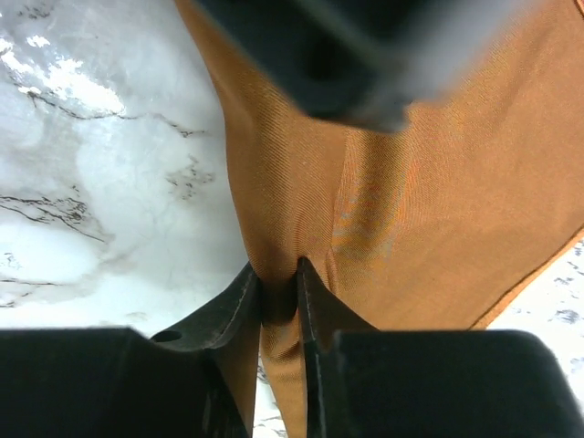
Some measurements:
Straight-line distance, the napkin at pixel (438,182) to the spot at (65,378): 14 centimetres.
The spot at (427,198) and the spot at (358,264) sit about 4 centimetres from each other.
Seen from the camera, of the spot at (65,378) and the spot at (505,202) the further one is the spot at (505,202).
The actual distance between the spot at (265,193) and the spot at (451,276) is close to 12 centimetres.
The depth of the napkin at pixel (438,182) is 15 centimetres.
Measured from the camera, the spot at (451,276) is 18 centimetres away.
